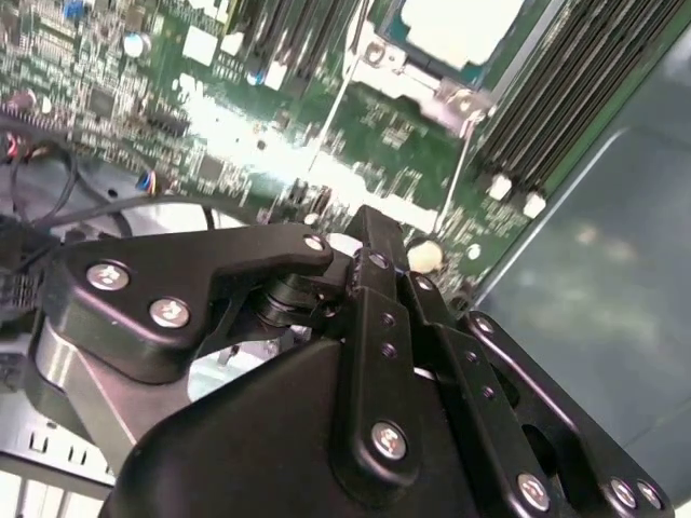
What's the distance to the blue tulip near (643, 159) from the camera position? There isn't a blue tulip in this view.
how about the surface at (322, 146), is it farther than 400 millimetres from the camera No
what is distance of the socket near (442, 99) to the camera 195 millimetres
